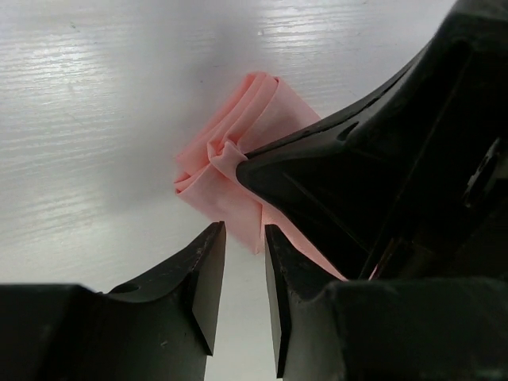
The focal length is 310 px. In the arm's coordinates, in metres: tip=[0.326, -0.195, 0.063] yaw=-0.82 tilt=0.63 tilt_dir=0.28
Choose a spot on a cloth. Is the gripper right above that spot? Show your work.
Cloth: pixel (263, 111)
Where the gripper would land: (225, 201)
Gap right in the picture ≈ 0.021 m
Gap up in the picture ≈ 0.052 m
Picture right, in the arm's axes = (cos(yaw), sin(yaw)) = (cos(-0.82), sin(-0.82)) = (0.682, -0.731)
Picture up, in the arm's axes = (-sin(yaw), cos(yaw)) = (0.731, 0.682)
Move = gap right * picture right + gap up * picture up = 0.021 * (0.682, -0.731) + 0.052 * (0.731, 0.682) = (0.052, 0.020) m
New position = tip + move = (0.326, -0.195) + (0.052, 0.020) = (0.378, -0.175) m
Distance to move = sqrt(0.052^2 + 0.020^2) = 0.056 m
Lined up (within 0.02 m)? 0.056 >= 0.02, so no
